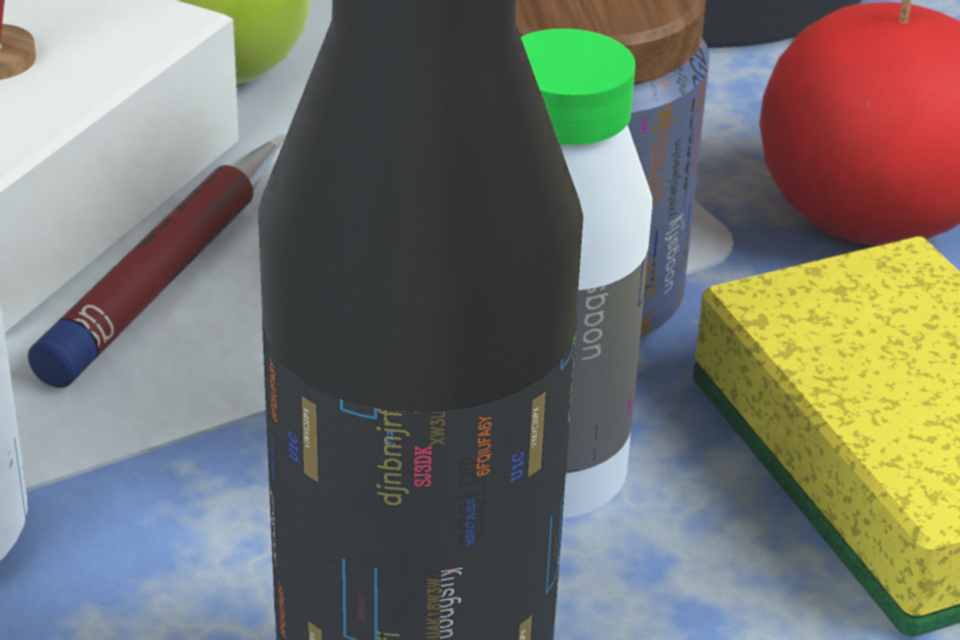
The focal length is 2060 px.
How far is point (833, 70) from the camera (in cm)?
58.3
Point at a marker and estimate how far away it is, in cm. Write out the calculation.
Pixel: (147, 269)
Edges: (143, 238), (178, 273)
Span in pixels = √((178 − 143)² + (273 − 238)²) = 49 px
Real span ≈ 1.4 cm
Depth = focal length × real span / span in pixels = 2060 × 1.4 / 49 = 58.9 cm
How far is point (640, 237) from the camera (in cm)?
47.9
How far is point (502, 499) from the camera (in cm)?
38.8
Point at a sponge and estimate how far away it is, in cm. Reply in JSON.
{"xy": [854, 410], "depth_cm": 50.6}
